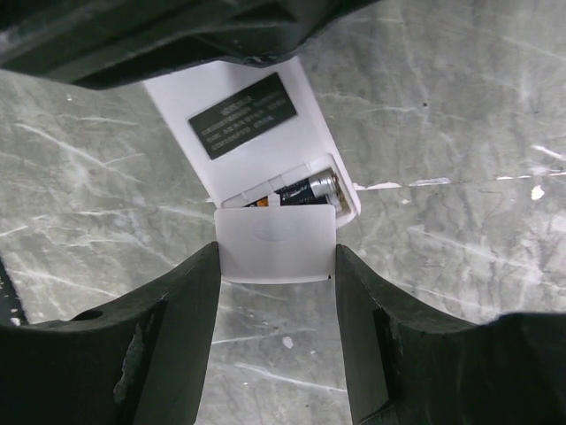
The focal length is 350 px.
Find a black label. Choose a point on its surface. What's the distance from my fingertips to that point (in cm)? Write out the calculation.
Where the fingertips would meet: pixel (276, 253), depth ≈ 14.9 cm
Black label: pixel (258, 108), depth ≈ 12.5 cm
Ahead = object depth - fingertip depth = 12.5 - 14.9 = -2.4 cm
Right of the fingertips ≈ -0.6 cm
Down from the fingertips ≈ -5.5 cm
Total distance = sqrt(ahead^2 + right^2 + down^2) = sqrt((-2.4)^2 + (-0.6)^2 + (-5.5)^2) = 6.0 cm
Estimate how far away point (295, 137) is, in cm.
13.0
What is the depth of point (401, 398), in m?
0.065
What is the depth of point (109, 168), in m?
0.151
